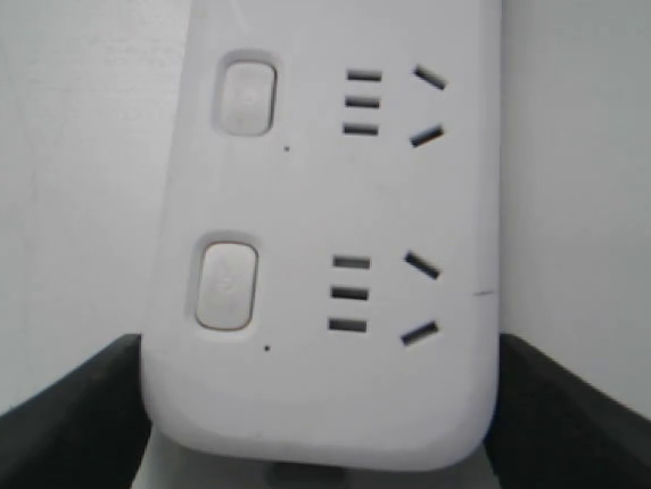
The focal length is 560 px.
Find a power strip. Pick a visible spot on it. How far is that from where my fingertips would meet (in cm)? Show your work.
Where the fingertips would meet: at (323, 397), depth ≈ 12.0 cm
Power strip: at (321, 325), depth ≈ 11.0 cm
Forward = object depth − fingertip depth = 11.0 − 12.0 = -1.0 cm
Right of the fingertips ≈ 0.0 cm
Down from the fingertips ≈ -1.7 cm
Total distance = √(forward² + right² + down²) = √((-1.0)² + 0.0² + (-1.7)²) = 2.0 cm
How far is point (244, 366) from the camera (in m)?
0.109
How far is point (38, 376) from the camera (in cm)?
13.8
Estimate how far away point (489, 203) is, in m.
0.120
